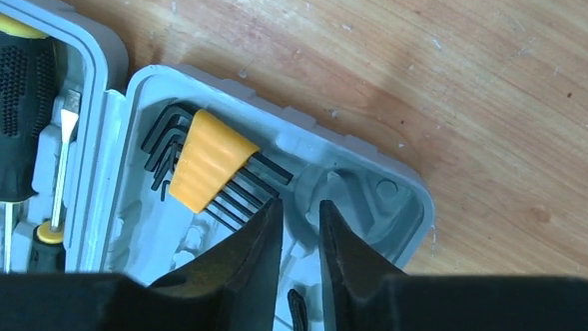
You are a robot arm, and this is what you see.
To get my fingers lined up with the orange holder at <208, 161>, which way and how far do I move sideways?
3.5cm left
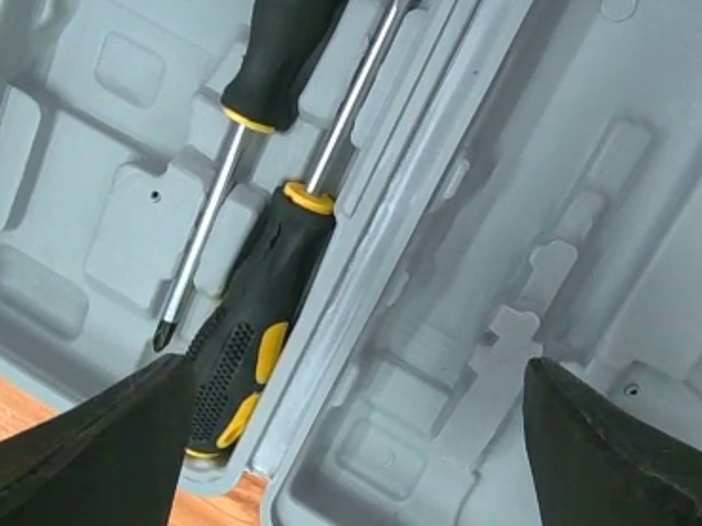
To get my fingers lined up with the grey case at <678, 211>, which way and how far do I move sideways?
7.6cm right
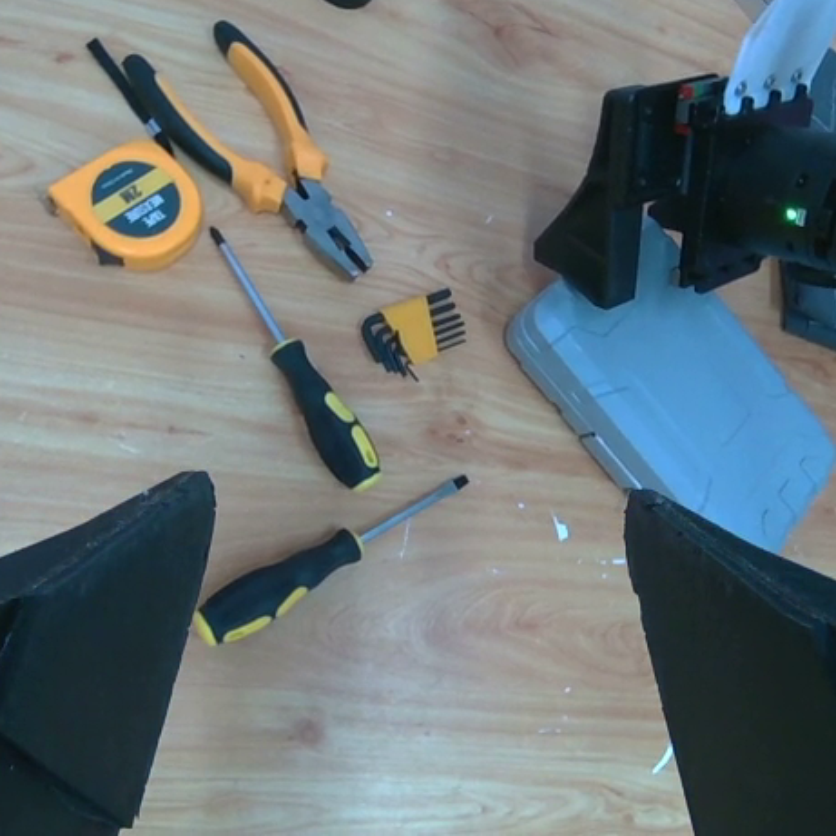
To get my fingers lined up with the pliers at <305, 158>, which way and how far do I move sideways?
6.6cm left
